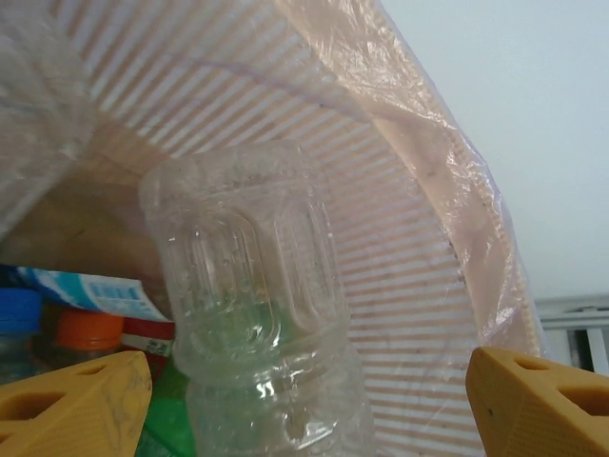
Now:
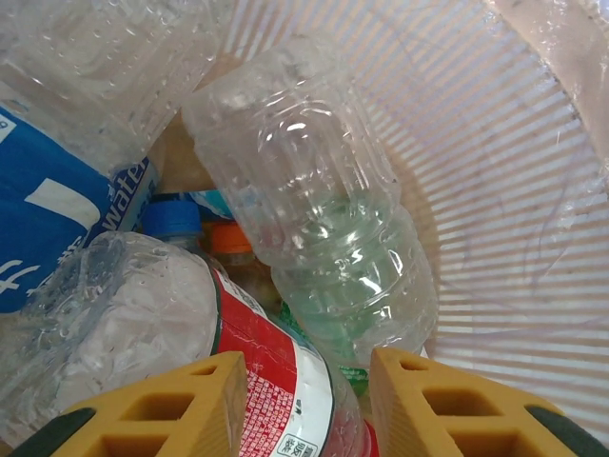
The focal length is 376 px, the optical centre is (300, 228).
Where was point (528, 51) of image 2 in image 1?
[432, 214]
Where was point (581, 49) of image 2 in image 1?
[474, 227]
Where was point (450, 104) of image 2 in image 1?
[356, 235]
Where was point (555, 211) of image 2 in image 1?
[436, 360]
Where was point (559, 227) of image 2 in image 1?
[438, 376]
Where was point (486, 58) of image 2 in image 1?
[397, 208]
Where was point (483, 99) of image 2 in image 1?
[387, 240]
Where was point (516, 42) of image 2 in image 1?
[423, 203]
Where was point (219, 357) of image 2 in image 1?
on the gripper
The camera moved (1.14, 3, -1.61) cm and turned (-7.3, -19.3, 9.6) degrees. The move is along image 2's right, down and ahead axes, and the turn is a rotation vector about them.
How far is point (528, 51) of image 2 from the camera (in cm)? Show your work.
In image 1: (432, 214)
Lens distortion: small
Without the rotation = (432, 214) rotated by (7.3, 19.3, -9.6) degrees = (594, 118)
Shift in y = 118 - 51 = 67 px
Pixels from centre = 118 - 228 = -110 px
Depth = (focal length * move down - pixels from centre * move ahead) / shift = (376 * 3 - (-110) * (-1.61)) / 67 = (1128 - 177.1) / 67 = 950.9 / 67 = 14.2 cm
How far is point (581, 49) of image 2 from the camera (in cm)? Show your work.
In image 1: (474, 227)
Lens distortion: small
Without the rotation = (474, 227) rotated by (7.3, 19.3, -9.6) degrees = (661, 122)
Shift in x = 661 - 581 = 80 px
Pixels from centre = 661 - 300 = 361 px
Depth = (focal length * move right - pixels from centre * move ahead) / shift = (376 * 1.14 - 361 * (-1.61)) / 80 = (428.64 - (-581.21)) / 80 = 1009.85 / 80 = 12.6 cm
